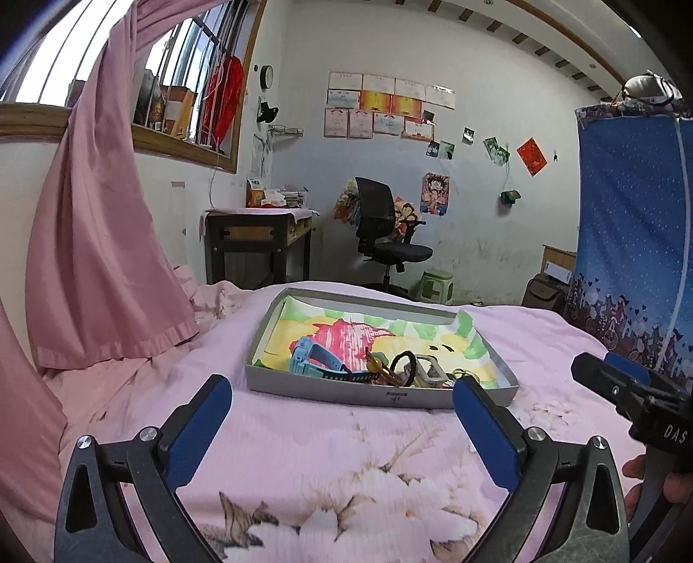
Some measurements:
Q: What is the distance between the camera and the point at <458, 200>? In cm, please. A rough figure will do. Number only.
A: 210
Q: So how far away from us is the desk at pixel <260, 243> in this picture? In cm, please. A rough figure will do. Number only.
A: 108
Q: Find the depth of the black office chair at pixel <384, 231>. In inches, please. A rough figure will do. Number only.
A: 79
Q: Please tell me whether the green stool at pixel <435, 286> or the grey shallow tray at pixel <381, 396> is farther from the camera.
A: green stool
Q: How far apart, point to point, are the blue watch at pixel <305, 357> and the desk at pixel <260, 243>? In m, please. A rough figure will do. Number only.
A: 0.90
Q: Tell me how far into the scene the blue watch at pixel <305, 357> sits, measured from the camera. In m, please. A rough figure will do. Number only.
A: 0.29
